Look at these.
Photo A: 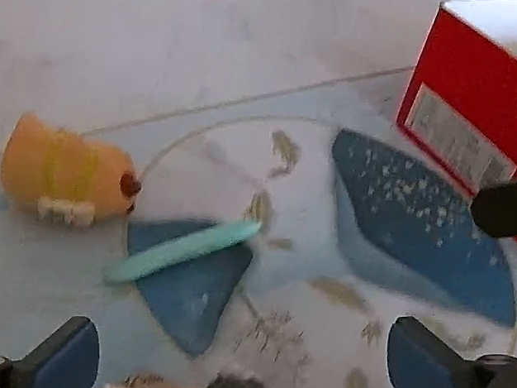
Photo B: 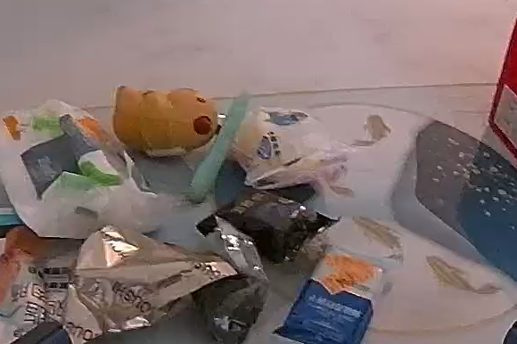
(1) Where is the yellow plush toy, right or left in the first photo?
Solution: Left
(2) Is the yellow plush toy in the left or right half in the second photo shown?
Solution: Left
